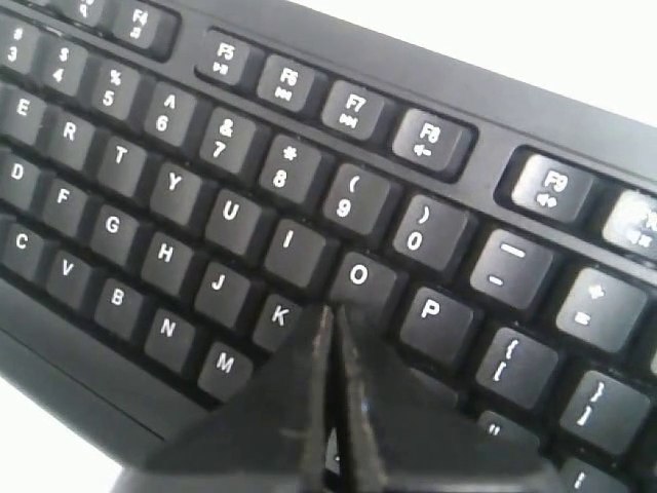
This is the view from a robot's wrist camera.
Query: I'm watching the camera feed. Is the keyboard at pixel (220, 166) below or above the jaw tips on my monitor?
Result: Above
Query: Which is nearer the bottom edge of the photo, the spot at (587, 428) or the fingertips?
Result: The spot at (587, 428)
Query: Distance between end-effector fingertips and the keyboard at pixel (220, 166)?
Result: Approximately 60mm
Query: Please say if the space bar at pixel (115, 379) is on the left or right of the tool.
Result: Left
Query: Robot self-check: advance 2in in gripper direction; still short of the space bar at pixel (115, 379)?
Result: Nope
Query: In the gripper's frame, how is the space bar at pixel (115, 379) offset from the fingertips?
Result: 64mm to the left; 22mm down; 26mm forward
